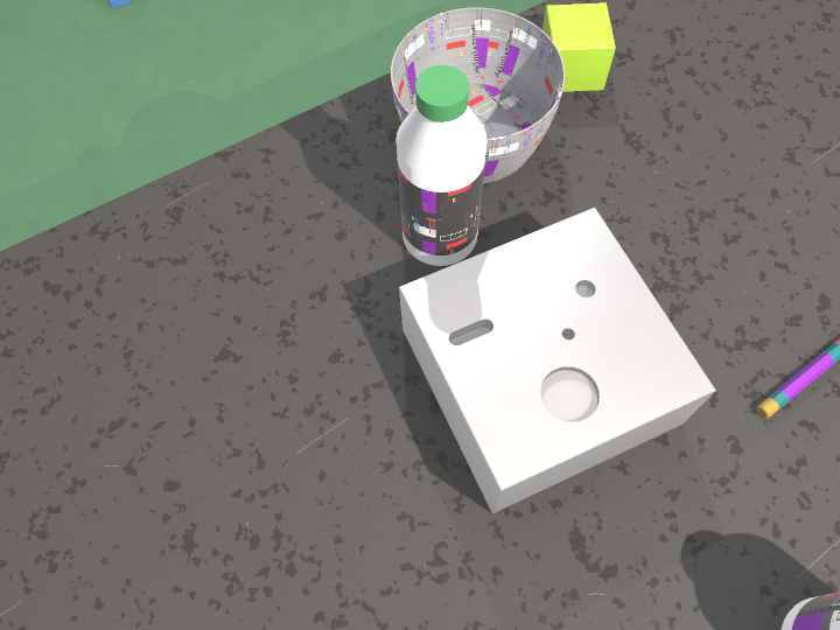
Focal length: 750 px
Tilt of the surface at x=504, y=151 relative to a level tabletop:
84 degrees
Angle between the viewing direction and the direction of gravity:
25 degrees
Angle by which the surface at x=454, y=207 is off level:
90 degrees
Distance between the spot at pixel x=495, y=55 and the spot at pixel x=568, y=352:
27.4 cm
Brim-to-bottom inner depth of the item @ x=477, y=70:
6.6 cm
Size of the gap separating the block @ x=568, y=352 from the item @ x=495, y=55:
7.2 cm
